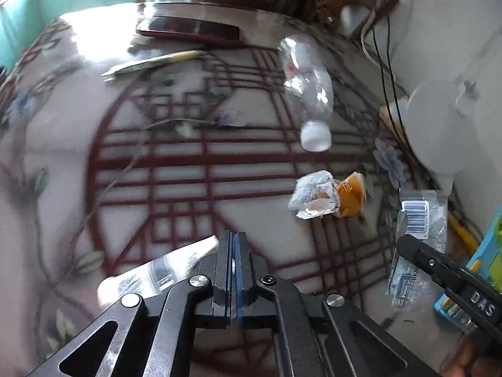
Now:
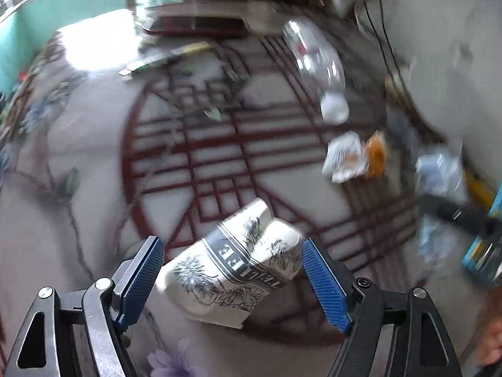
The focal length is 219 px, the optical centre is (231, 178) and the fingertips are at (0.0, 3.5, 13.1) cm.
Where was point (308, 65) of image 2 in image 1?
[296, 86]
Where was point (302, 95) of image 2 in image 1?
[285, 118]
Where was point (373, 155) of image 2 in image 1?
[348, 194]
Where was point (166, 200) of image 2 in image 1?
[122, 216]
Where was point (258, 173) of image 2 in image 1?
[219, 199]
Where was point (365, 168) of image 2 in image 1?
[335, 207]
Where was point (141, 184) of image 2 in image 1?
[101, 195]
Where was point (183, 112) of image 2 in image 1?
[154, 124]
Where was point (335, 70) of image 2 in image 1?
[324, 94]
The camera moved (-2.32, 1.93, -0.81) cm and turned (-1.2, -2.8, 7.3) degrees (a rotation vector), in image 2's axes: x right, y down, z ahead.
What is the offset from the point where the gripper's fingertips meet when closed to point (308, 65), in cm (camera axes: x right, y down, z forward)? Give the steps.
Match in image 1: (296, 86)
Lens distortion: too large to triangulate
Depth ≈ 23.0 cm
Right of the camera ≈ 9.3 cm
Down from the camera ≈ -13.7 cm
From the fingertips = (right, down, depth) − fingertips = (9.3, -13.7, 23.0) − (0.0, 3.5, 13.1) = (9.3, -17.2, 9.9) cm
Would closing now pinch that exact spot? no
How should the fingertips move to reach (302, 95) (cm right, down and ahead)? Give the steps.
Match in image 1: (285, 118)
Lens distortion: too large to triangulate
Depth ≈ 25.0 cm
Right of the camera ≈ 8.9 cm
Down from the camera ≈ -10.4 cm
From the fingertips = (right, down, depth) − fingertips = (8.9, -10.4, 25.0) − (0.0, 3.5, 13.1) = (8.9, -13.9, 11.9) cm
Would closing now pinch that exact spot? no
